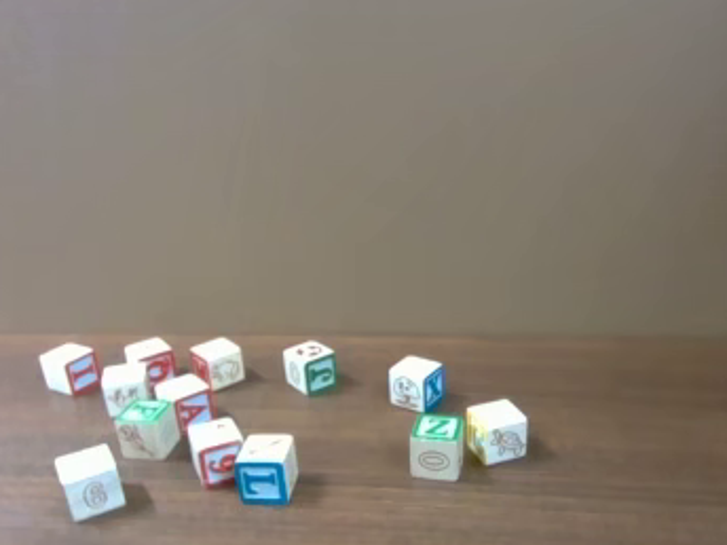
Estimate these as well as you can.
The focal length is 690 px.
Would a coin placed midway between the pale cube at (87,470) and the blue-edged cube at (265,461) be on the right of the blue-edged cube at (265,461) in the photo? Format: JSON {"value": "no"}
If the blue-edged cube at (265,461) started tipping sideways toward the bee cube at (148,427), which side of the blue-edged cube at (265,461), right or left as the camera sees it, would need a brace? Format: JSON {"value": "left"}
From which side should air be blown at the bee cube at (148,427) to move it toward the photo's middle, right or left? Format: JSON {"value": "left"}
